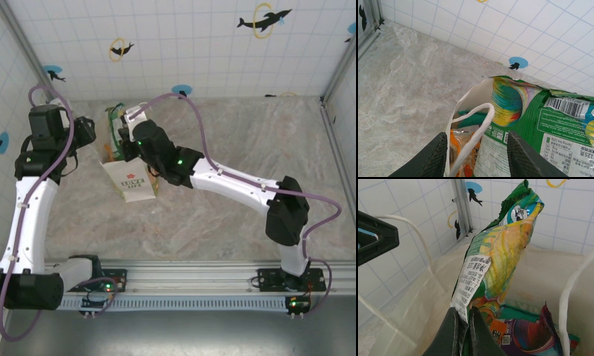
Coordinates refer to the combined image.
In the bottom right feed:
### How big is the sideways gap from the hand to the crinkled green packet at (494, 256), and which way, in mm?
right: 14

